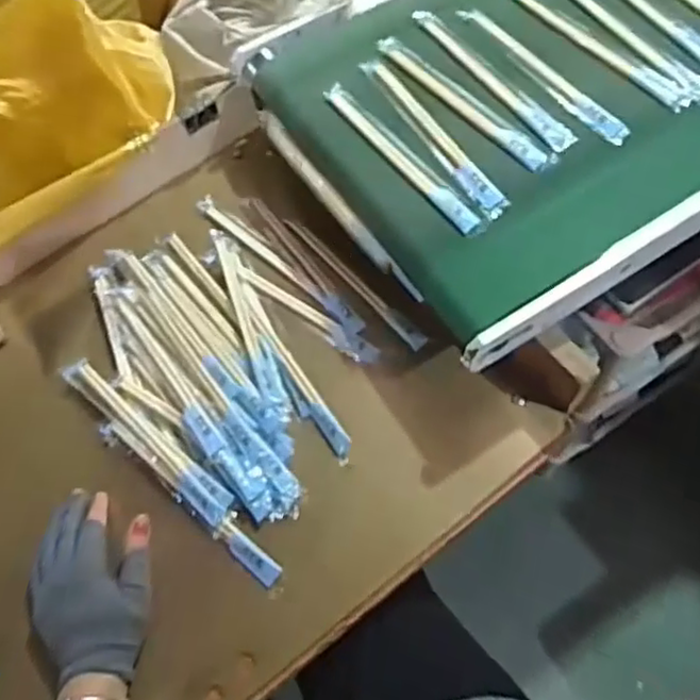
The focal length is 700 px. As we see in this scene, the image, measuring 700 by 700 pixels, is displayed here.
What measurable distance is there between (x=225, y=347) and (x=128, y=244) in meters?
0.197

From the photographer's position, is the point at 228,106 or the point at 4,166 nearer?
the point at 228,106

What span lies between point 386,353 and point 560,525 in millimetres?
530

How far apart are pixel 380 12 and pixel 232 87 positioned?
0.179m

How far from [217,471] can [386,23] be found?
48.1cm

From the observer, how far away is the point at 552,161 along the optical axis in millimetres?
626

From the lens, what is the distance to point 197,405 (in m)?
0.640

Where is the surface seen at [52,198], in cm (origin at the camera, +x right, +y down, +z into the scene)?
(-31.3, -16.0, 73.0)

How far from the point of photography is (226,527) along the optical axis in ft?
2.019

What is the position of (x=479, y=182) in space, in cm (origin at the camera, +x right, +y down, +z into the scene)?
(11.5, -15.0, 61.8)

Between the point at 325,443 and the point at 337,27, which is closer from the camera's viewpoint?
the point at 325,443

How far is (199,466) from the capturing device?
63.3cm

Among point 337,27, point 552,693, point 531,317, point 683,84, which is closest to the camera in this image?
point 531,317

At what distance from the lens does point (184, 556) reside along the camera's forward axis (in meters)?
0.643

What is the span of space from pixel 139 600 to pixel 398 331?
0.323 m

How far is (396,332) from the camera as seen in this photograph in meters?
0.689

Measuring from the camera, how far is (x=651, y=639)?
107.0 cm

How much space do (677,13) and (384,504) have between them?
57.2 centimetres

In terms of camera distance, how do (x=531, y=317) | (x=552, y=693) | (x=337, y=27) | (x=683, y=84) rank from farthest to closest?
(x=552, y=693) → (x=337, y=27) → (x=683, y=84) → (x=531, y=317)

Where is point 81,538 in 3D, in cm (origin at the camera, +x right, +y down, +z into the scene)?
(-22.0, 15.3, 59.2)

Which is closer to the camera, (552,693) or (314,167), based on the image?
(314,167)

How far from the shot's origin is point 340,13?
74.9cm

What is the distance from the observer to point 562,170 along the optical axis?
2.044 ft
